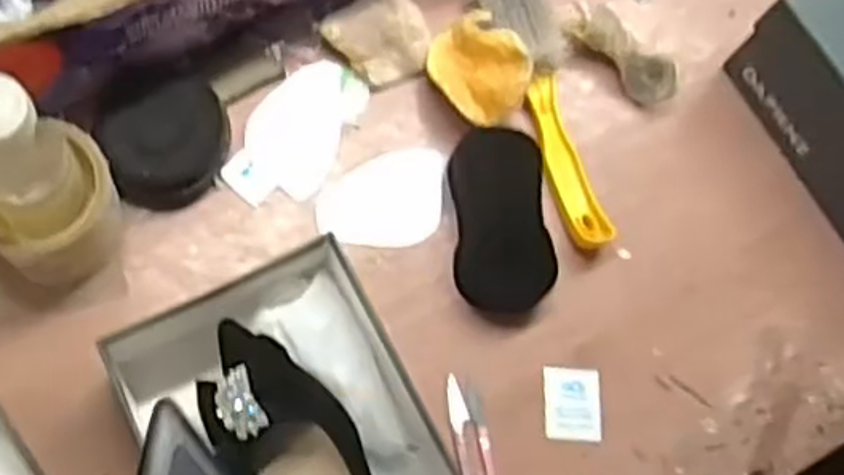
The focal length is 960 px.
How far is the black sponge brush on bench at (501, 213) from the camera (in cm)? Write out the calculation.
Edges: (494, 126), (509, 325)
Real size ≈ 13.7 cm
Size in the image = √((509 - 494)² + (325 - 126)²) = 200 px
Distance = focal length · real size / size in the image = 960 · 13.7 / 200 = 65.8 cm
